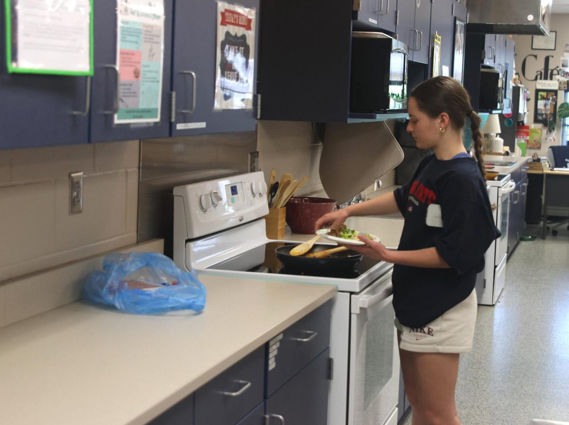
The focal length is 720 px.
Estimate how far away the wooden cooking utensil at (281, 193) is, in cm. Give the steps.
Opposite edges: (287, 178), (273, 208)
Actual size ≈ 14.7 cm
Apparent size = √((287 - 273)² + (208 - 178)²) = 33 px
Distance = focal length × actual size / apparent size = 720 × 14.7 / 33 = 320.7 cm
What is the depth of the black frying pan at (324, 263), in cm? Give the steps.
Opposite edges: (277, 258), (361, 258)
Actual size ≈ 29.3 cm
Apparent size = 361 - 277 = 84 px
Distance = focal length × actual size / apparent size = 720 × 29.3 / 84 = 251.1 cm
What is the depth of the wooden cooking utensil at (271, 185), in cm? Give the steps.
Opposite edges: (274, 168), (268, 199)
Actual size ≈ 13.8 cm
Apparent size = √((274 - 268)² + (199 - 168)²) = 32 px
Distance = focal length × actual size / apparent size = 720 × 13.8 / 32 = 310.5 cm
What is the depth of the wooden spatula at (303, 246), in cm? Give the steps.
Opposite edges: (290, 254), (320, 237)
Actual size ≈ 12.9 cm
Apparent size = √((320 - 290)² + (254 - 237)²) = 34 px
Distance = focal length × actual size / apparent size = 720 × 12.9 / 34 = 273.2 cm
